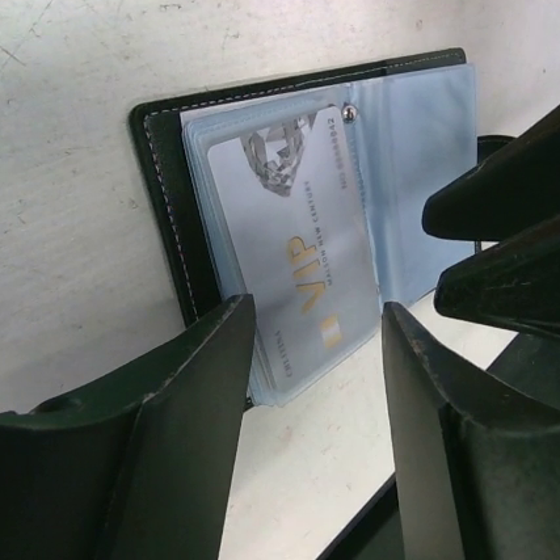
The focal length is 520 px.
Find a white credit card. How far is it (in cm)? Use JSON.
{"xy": [285, 179], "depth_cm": 16.4}
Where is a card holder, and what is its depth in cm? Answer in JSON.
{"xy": [409, 133], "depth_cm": 20.7}
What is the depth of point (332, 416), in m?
0.214
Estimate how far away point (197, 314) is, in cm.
16.0
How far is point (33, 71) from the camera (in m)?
0.121
